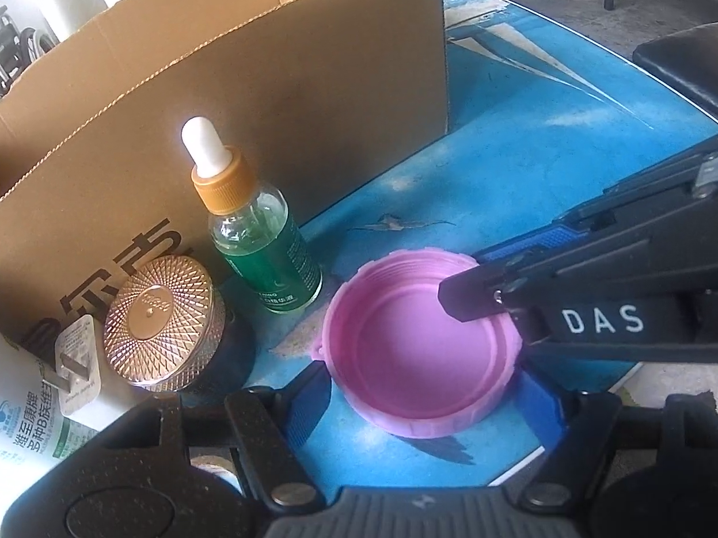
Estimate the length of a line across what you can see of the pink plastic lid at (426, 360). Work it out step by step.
True span: about 7.0 cm
Edge pixels: (367, 263), (467, 427)
Span in the image = sqrt((467 - 367)^2 + (427 - 263)^2) = 192 px
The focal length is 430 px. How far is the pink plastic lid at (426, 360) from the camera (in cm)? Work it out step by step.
Distance from the camera = focal length * true span / span in the image = 430 * 7.0 / 192 = 15.7 cm
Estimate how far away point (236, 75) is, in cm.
13.8
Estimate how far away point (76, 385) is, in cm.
12.6
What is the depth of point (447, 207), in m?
0.215
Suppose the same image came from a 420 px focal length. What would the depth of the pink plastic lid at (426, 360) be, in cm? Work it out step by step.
Distance from the camera = focal length * true span / span in the image = 420 * 7.0 / 192 = 15.3 cm
